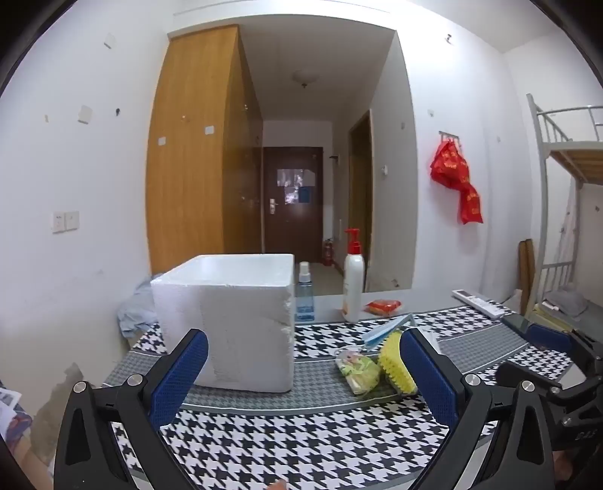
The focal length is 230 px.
**From the point at 407,156, how far is the point at 190,109 in centimetres?**
155.6

**Give the depth of the point at 274,121 relative to the camera. Answer in centimetres.**
351.7

**camera to the point at 407,156 longer than camera to the point at 190,109?**
yes

**Hey, which is nearer the camera, the point at 438,428 or the point at 159,106?**
point at 438,428

**Can you tell me which is farther away, the point at 472,346 or the point at 323,286?**
point at 323,286

